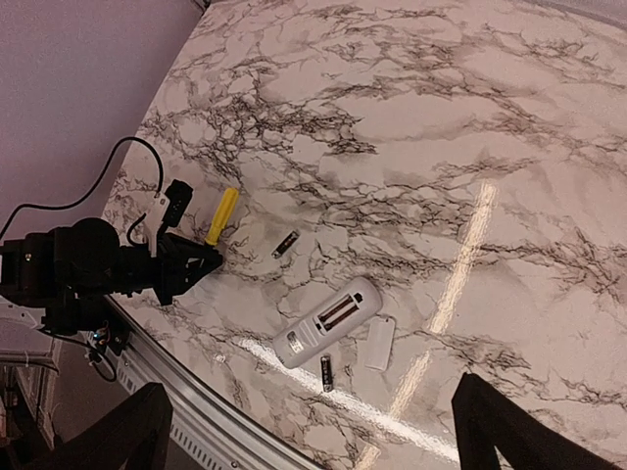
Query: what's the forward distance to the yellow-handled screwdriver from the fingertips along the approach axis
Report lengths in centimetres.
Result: Close to 36.0 centimetres.
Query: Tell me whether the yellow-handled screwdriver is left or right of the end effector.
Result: It's left for the yellow-handled screwdriver.
